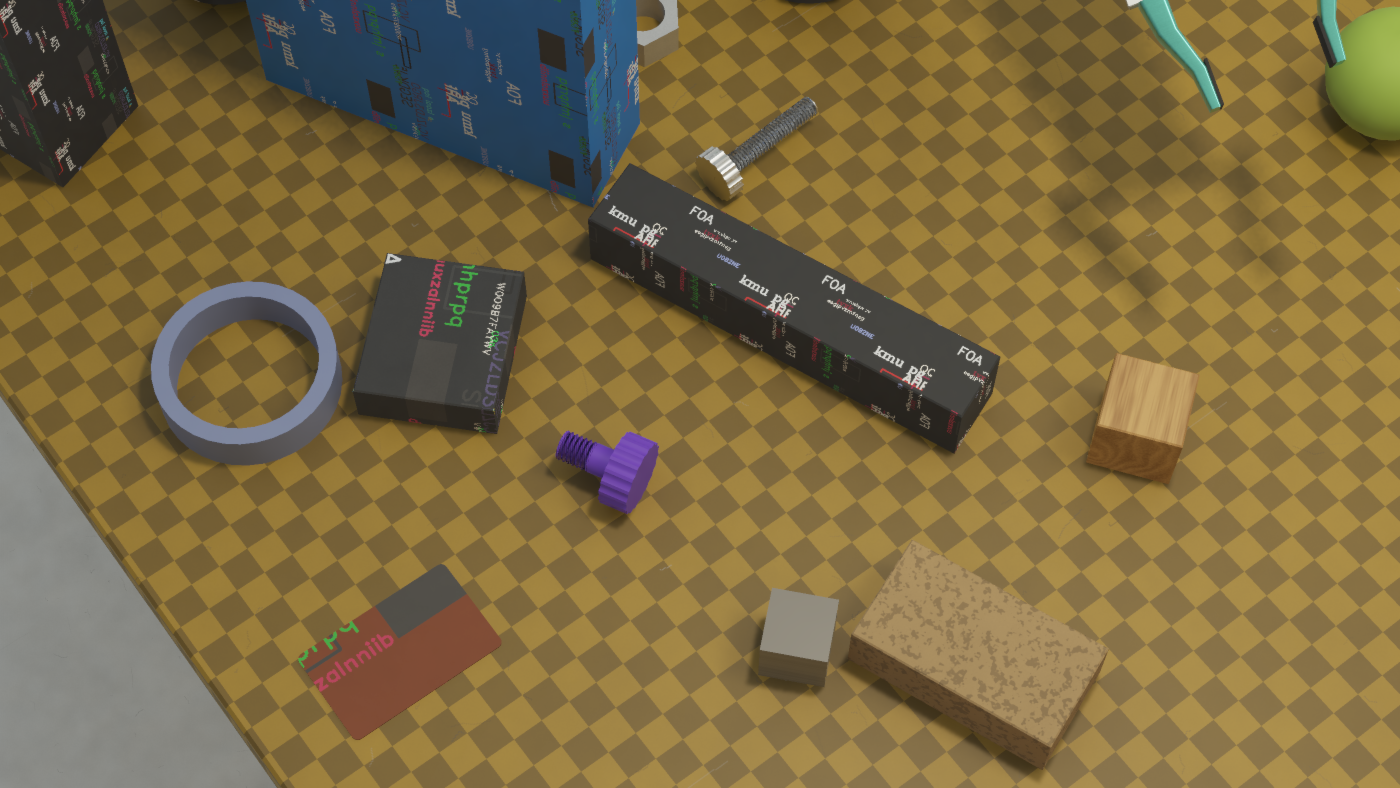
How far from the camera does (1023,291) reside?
4.406 ft

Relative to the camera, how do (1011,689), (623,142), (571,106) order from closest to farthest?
(1011,689)
(571,106)
(623,142)

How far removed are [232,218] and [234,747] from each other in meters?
0.630

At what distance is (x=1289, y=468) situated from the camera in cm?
129.5

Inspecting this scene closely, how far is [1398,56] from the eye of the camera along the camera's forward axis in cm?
133.6

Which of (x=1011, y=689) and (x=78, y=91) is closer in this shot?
(x=1011, y=689)

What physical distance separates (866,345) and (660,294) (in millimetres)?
122

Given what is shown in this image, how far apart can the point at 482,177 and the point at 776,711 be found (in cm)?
34.1

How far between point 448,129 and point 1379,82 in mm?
491

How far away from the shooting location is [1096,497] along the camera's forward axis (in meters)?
1.288

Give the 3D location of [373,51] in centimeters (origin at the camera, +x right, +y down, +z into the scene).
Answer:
(-16.9, -17.8, 132.6)

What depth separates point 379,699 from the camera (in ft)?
4.052

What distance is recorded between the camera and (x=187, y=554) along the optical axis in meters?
1.271

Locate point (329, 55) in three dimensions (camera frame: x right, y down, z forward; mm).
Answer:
(-196, -179, 1349)

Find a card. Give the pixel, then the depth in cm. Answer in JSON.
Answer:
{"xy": [399, 651], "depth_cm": 124.7}

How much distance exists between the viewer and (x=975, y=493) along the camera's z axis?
128.8 cm

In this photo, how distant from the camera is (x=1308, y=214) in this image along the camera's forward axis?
1366 mm

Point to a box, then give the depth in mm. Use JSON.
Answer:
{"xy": [793, 307], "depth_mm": 1290}

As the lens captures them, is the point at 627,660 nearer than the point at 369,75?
Yes
